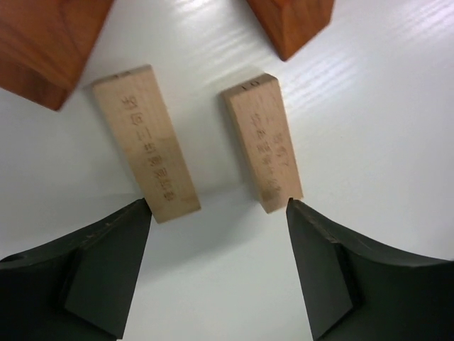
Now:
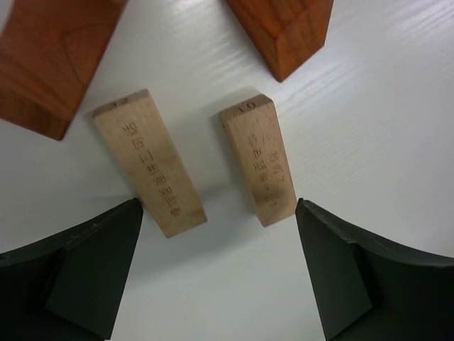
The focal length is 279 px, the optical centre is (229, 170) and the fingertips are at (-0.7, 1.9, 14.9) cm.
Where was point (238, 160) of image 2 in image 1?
[240, 140]
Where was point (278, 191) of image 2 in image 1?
[282, 175]
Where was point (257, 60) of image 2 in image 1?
[261, 37]
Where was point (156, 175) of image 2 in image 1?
[152, 154]
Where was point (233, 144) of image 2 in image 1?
[235, 123]
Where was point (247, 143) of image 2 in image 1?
[251, 123]
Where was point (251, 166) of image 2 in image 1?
[254, 147]
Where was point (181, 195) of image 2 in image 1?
[176, 178]
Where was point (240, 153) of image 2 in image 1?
[243, 132]
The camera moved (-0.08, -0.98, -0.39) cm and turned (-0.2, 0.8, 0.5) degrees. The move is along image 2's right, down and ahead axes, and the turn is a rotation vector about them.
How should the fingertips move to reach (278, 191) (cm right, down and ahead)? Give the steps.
In image 1: (282, 175)
Lens distortion: small
With the camera's turn undone = (282, 175) rotated by (0.2, -0.8, -0.5) degrees = (278, 174)
Shift in y = 174 - 191 = -17 px
Pixels from centre = 174 - 170 = 4 px
Depth = (focal length * move down - pixels from centre * move ahead) / shift = (279 * (-0.98) - 4 * (-0.39)) / (-17) = (-273.42 - (-1.56)) / (-17) = -271.86 / (-17) = 16.0 cm
Right of the camera = (x - centre x) * depth / focal length = (278 - 229) * 16.0 / 279 = 2.8 cm
Down from the camera = (y - centre y) * depth / focal length = (191 - 170) * 16.0 / 279 = 1.2 cm
Offset = (right, down, depth) - fingertips = (2.8, 1.2, 16.0) - (-0.7, 1.9, 14.9) = (3.5, -0.7, 1.1) cm
Between the fingers? maybe
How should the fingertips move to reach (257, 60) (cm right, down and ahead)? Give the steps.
In image 1: (261, 37)
Lens distortion: small
With the camera's turn undone = (261, 37) rotated by (0.2, -0.8, -0.5) degrees = (256, 36)
Shift in y = 36 - 60 = -24 px
Pixels from centre = 36 - 170 = -134 px
Depth = (focal length * move down - pixels from centre * move ahead) / shift = (279 * (-0.98) - (-134) * (-0.39)) / (-24) = (-273.42 - 52.26) / (-24) = -325.68 / (-24) = 13.6 cm
Right of the camera = (x - centre x) * depth / focal length = (257 - 229) * 13.6 / 279 = 1.4 cm
Down from the camera = (y - centre y) * depth / focal length = (60 - 170) * 13.6 / 279 = -5.4 cm
Offset = (right, down, depth) - fingertips = (1.4, -5.4, 13.6) - (-0.7, 1.9, 14.9) = (2.1, -7.3, -1.3) cm
Between the fingers? no
